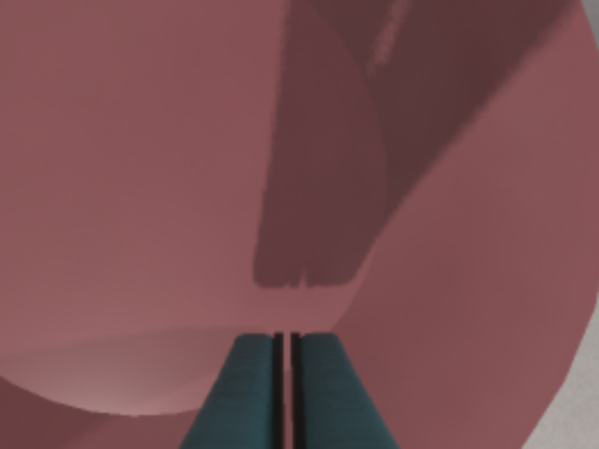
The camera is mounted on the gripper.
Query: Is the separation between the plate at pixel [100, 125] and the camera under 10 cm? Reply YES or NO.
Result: NO
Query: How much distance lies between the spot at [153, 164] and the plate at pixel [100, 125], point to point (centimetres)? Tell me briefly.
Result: ~1.0 cm
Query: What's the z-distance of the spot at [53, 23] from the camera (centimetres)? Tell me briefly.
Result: 14.8 cm or so.
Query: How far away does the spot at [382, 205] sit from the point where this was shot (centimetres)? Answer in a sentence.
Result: That's 15.9 cm.
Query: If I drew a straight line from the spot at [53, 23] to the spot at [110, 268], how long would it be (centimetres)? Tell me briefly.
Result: approx 4.1 cm
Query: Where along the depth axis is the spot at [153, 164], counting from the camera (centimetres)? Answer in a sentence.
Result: It's about 15.6 cm away.
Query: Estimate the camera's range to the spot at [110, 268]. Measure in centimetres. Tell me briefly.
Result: About 16.1 cm.
